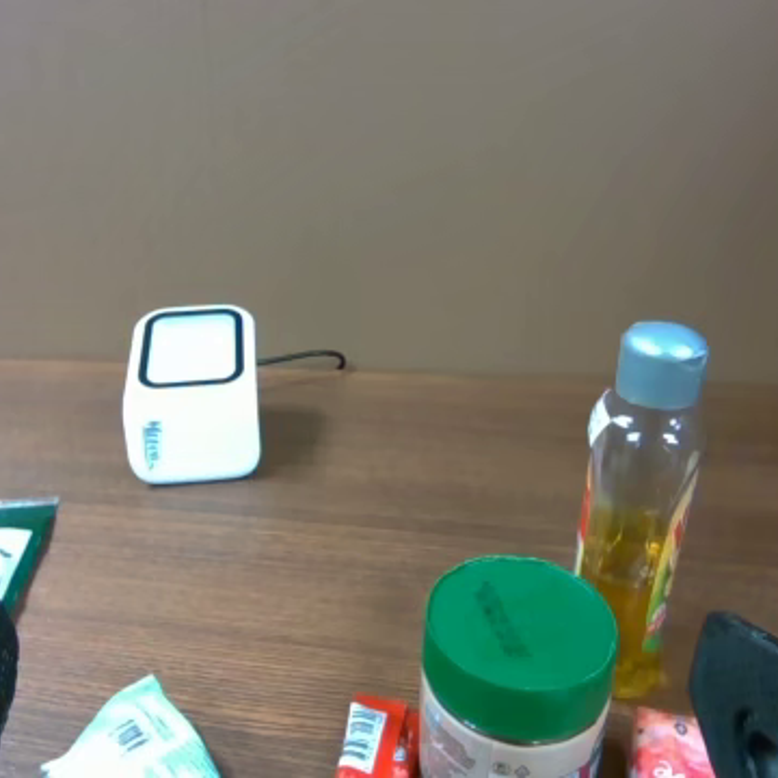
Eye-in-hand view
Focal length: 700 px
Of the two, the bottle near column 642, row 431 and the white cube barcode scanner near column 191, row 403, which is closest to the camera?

The bottle

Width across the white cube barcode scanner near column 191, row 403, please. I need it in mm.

84 millimeters

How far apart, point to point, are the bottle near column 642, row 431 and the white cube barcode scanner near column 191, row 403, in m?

0.280 meters

